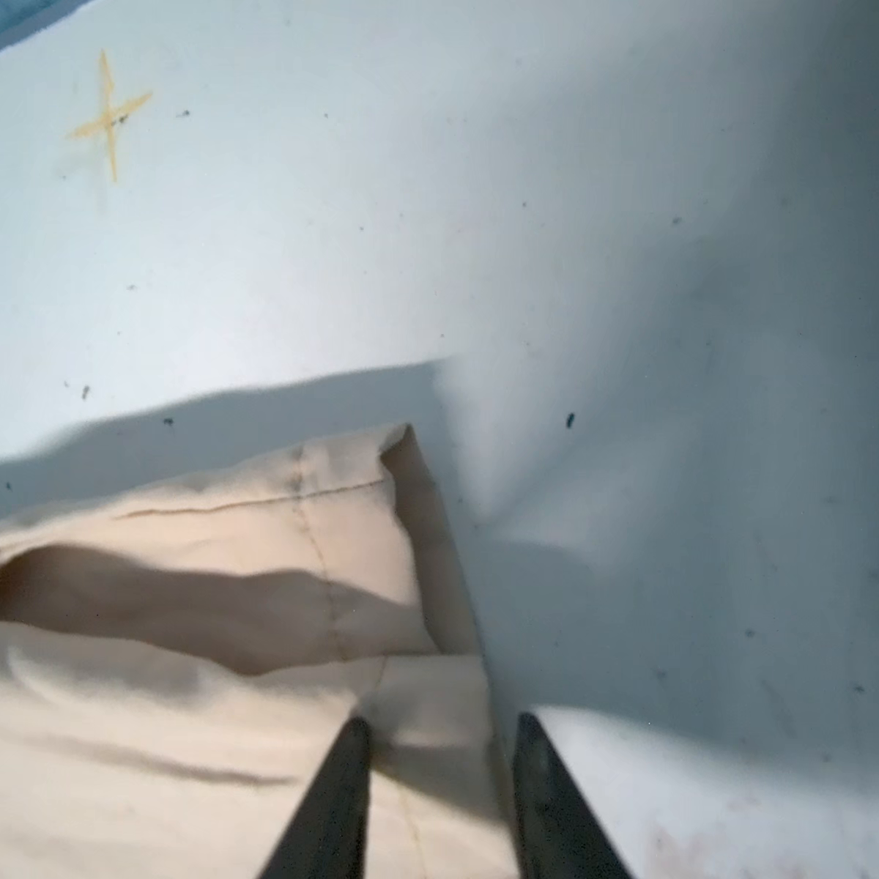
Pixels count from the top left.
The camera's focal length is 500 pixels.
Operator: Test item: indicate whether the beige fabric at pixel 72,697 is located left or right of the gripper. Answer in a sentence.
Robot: I'd say left.
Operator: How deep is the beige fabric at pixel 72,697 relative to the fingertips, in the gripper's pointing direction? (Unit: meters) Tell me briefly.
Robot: Roughly 0.019 metres.
